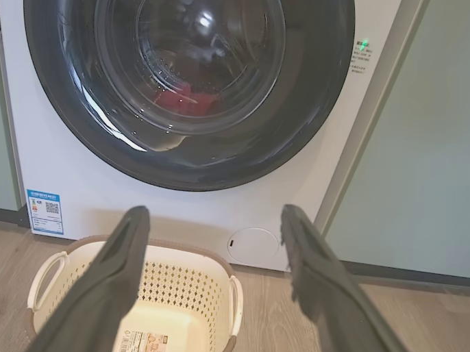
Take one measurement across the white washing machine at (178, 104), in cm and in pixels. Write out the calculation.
Real size ~ 60.8 cm
Opposite edges: (9, 104), (360, 104)
Size in the image = 360 - 9 = 351 px
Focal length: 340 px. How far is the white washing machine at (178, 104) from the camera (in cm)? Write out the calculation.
Distance from the camera = focal length * real size / size in the image = 340 * 60.8 / 351 = 58.9 cm
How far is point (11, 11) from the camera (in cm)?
50.6
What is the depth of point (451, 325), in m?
0.763
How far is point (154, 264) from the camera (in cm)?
63.2
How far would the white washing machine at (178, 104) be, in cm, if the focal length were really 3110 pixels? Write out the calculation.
Distance from the camera = focal length * real size / size in the image = 3110 * 60.8 / 351 = 538.7 cm
